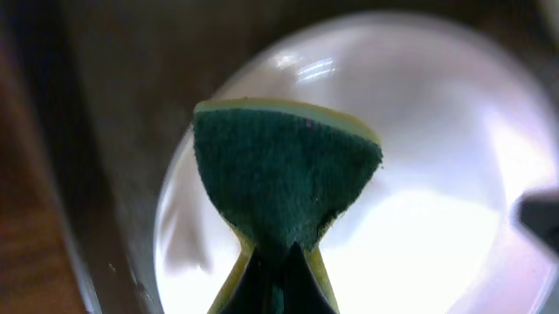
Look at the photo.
Distance from camera to the plate @ (437, 217) minus distance to the sponge @ (284, 170): what is it?
1: 0.07m 2: 0.33m 3: 0.16m
1
how far away is the point at (156, 149) from the camera in this shot
1: 0.13m 2: 0.02m 3: 0.08m 4: 0.04m
1
So how far away from us is the point at (72, 288) in this picture?
1: 0.14m 2: 0.09m 3: 0.22m
1
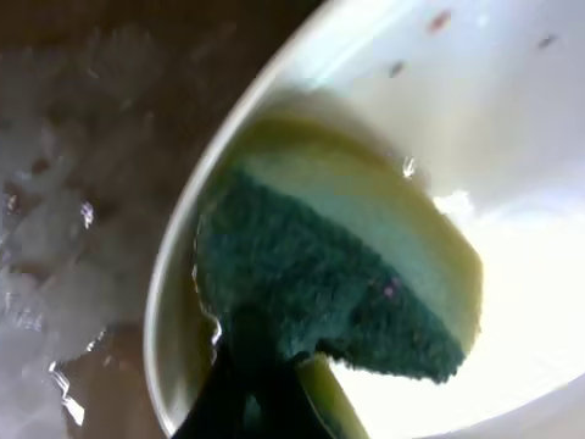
Distance from camera to the point at (500, 360) minus distance to the point at (486, 228): what is it?
1: 0.02m 2: 0.03m
2
how far away is the point at (31, 151) from the camera in this shot
1: 0.07m 2: 0.15m
1
So how far away from us is the point at (449, 20) in this picture?
1: 0.07m 2: 0.03m 3: 0.05m 4: 0.11m
1
